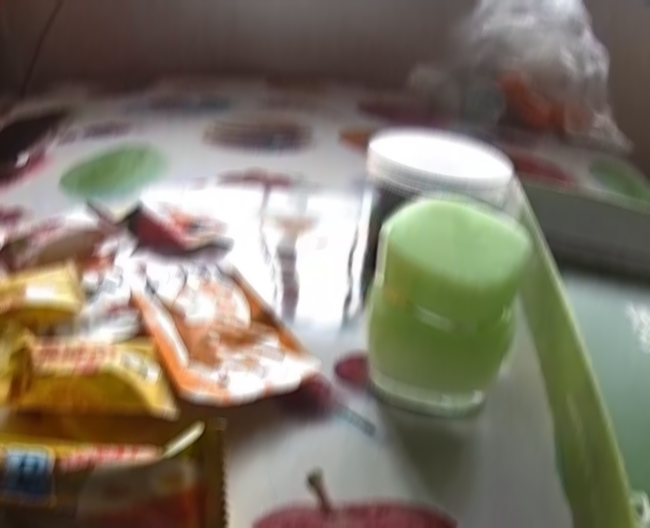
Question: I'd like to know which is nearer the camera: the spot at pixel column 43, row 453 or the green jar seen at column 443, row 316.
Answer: the spot at pixel column 43, row 453

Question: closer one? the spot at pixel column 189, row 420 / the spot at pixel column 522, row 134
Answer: the spot at pixel column 189, row 420

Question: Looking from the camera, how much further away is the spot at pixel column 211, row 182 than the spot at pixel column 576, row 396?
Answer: approximately 0.185 metres

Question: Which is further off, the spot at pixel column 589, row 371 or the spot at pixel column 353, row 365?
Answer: the spot at pixel column 353, row 365

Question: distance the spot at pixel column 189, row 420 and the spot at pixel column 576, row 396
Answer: approximately 0.140 metres

